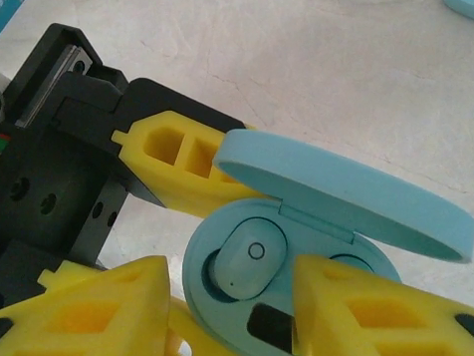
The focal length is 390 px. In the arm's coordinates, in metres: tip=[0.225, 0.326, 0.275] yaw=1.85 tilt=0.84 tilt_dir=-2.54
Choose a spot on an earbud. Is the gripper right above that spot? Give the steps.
Earbud: pixel (251, 256)
Where the gripper would land: (235, 275)
Offset right in the image ≈ 0.003 m
Offset up in the image ≈ 0.004 m
Image right, in the arm's axes = (cos(yaw), sin(yaw)) = (cos(1.85), sin(1.85)) = (-0.276, 0.961)
Image up, in the arm's axes = (-sin(yaw), cos(yaw)) = (-0.961, -0.276)
Move = offset right * image right + offset up * image up = 0.003 * (-0.276, 0.961) + 0.004 * (-0.961, -0.276) = (-0.005, 0.002) m
New position = tip + move = (0.225, 0.326) + (-0.005, 0.002) = (0.220, 0.328) m
Length of the move = sqrt((-0.005)^2 + 0.002^2) = 0.005 m
Lined up (within 0.02 m)? 0.005 < 0.02, so yes
